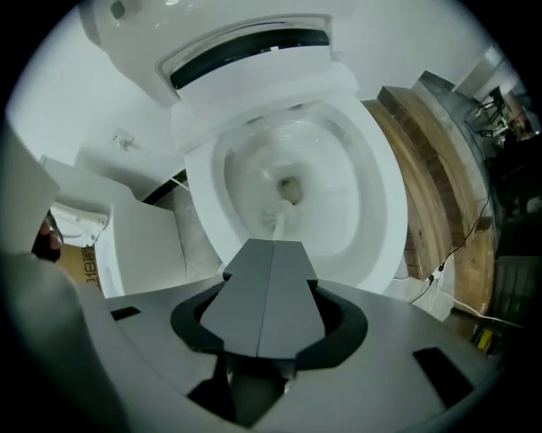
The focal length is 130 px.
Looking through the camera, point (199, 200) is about 0.21 meters away.
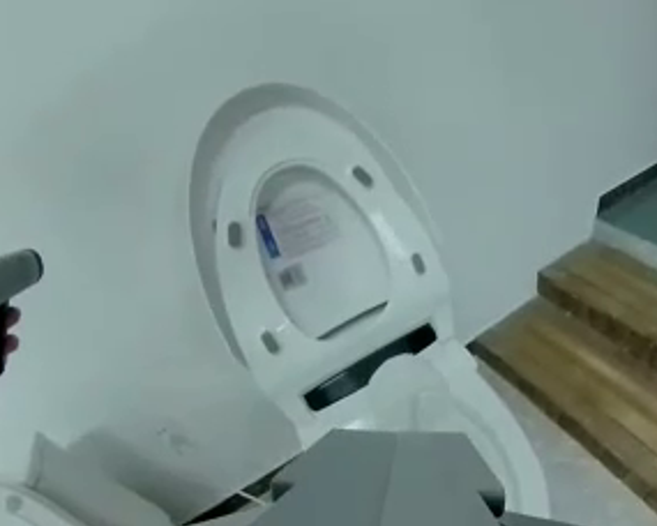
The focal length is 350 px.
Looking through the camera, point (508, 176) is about 0.92 meters away.
